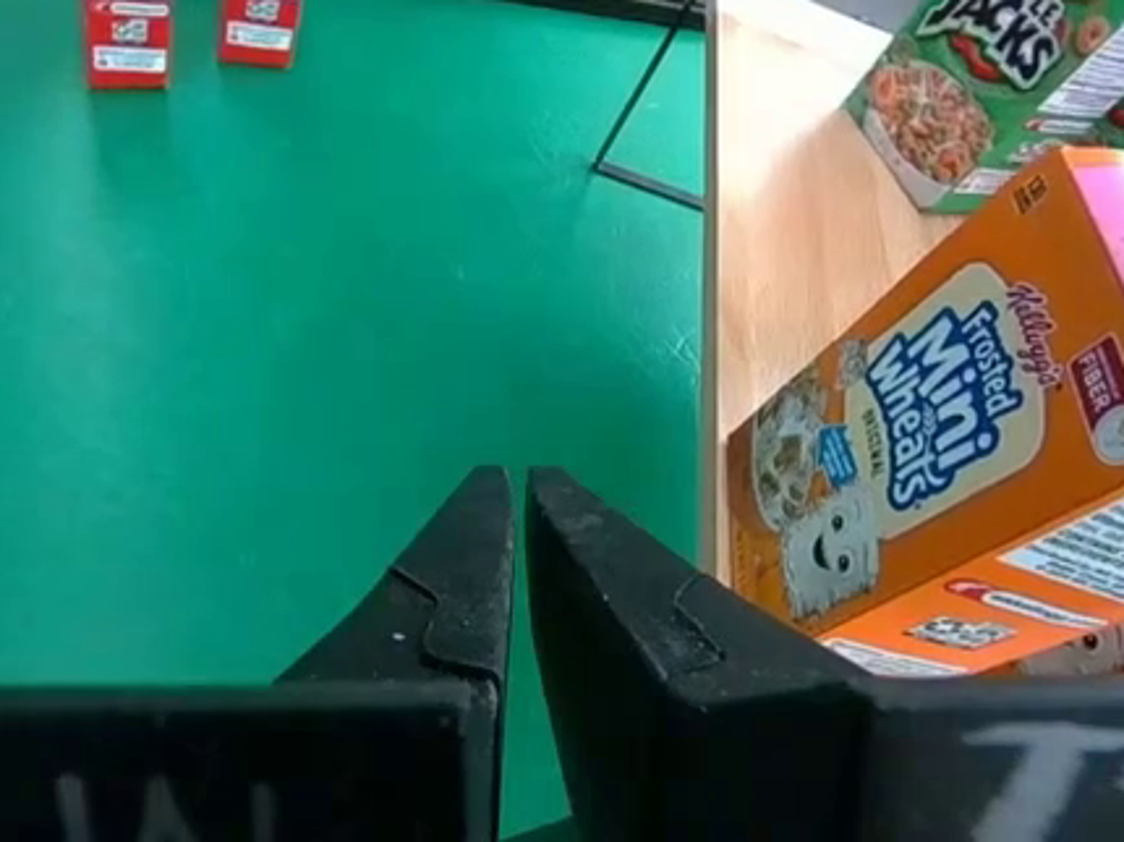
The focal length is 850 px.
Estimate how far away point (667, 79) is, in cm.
63.1
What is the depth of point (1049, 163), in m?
0.164
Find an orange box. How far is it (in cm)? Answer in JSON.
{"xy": [1012, 474], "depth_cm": 15.0}
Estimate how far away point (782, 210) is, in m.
0.331
